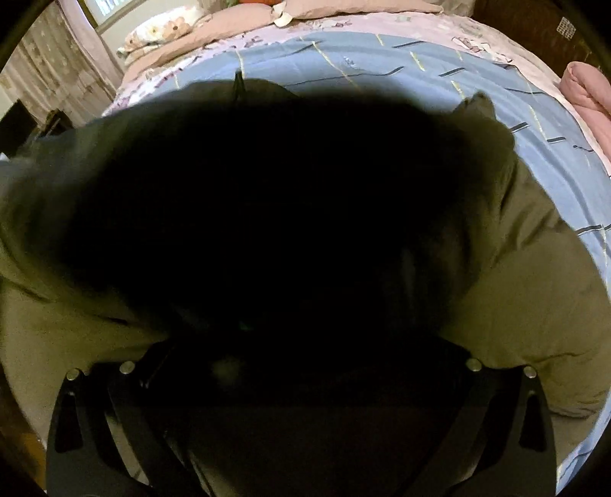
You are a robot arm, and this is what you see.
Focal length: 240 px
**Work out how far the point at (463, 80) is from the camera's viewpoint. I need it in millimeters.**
About 242mm

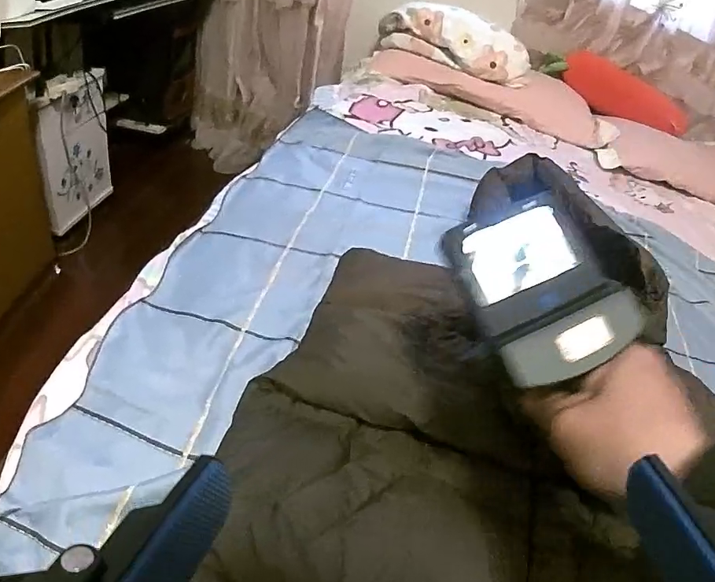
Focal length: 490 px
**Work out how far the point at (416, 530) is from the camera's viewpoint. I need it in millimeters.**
About 341mm

